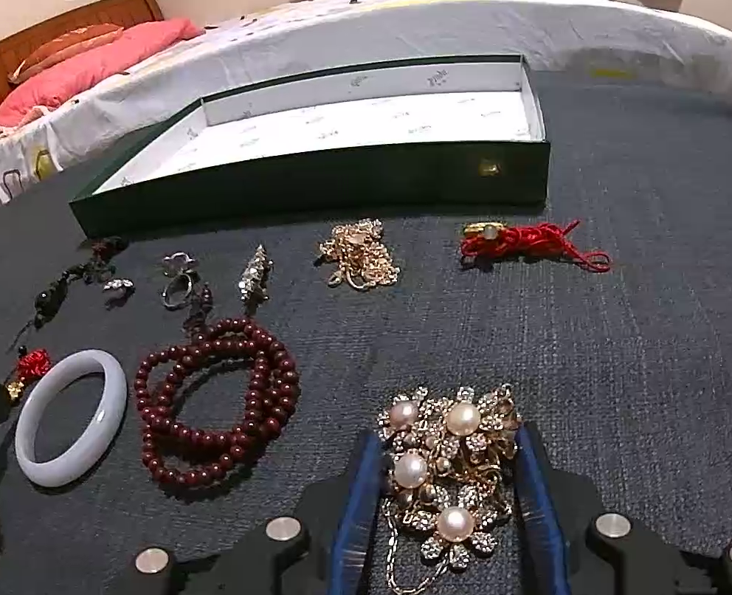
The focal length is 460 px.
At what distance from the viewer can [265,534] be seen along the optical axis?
74 millimetres

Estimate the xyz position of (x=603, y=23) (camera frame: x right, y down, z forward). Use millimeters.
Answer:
(293, -377, 460)

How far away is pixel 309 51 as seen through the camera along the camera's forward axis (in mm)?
593

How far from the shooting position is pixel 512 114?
31.0 centimetres

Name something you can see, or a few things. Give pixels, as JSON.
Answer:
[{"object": "gold chain", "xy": [362, 262]}, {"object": "bangle", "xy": [111, 387]}]

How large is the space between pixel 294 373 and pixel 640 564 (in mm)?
120

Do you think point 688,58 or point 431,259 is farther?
point 688,58

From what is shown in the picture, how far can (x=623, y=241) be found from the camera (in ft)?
0.591

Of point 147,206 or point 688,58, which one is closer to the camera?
point 147,206

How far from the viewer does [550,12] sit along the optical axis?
0.476m

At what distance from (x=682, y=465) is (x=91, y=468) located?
0.207m

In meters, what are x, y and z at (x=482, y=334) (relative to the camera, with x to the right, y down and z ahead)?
(0.041, 0.013, 0.156)

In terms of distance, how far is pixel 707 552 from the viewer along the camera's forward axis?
0.079 metres

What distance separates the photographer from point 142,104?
70.1 centimetres

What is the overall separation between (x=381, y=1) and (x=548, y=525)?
1051 mm

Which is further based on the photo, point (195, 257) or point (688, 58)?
point (688, 58)

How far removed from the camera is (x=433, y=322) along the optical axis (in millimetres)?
166

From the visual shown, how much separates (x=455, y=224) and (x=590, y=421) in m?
0.120
